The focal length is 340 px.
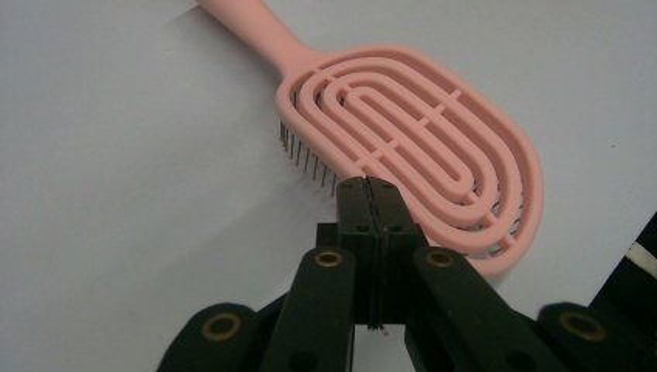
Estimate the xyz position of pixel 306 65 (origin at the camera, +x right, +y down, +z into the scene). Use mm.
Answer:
(-9, -50, 139)

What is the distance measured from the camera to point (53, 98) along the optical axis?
0.561 feet

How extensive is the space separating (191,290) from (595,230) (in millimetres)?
177

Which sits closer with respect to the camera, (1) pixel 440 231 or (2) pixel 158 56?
(1) pixel 440 231

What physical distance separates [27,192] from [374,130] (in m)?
0.154

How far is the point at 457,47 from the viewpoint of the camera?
0.653ft

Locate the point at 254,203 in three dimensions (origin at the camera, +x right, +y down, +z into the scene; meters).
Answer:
(-0.033, 0.008, 0.149)

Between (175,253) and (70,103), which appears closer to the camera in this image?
(175,253)

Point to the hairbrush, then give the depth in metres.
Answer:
[419, 146], 0.113 metres

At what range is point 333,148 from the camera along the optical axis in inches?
4.11

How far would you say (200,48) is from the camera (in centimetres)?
19.1

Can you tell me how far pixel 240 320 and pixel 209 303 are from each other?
0.267 feet

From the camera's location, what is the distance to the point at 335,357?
48mm

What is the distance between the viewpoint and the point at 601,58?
200 millimetres

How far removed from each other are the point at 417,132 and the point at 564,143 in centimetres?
10.9

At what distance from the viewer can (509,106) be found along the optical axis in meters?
0.180

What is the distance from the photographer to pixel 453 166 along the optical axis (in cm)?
10.9

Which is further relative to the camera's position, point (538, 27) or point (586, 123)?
point (538, 27)
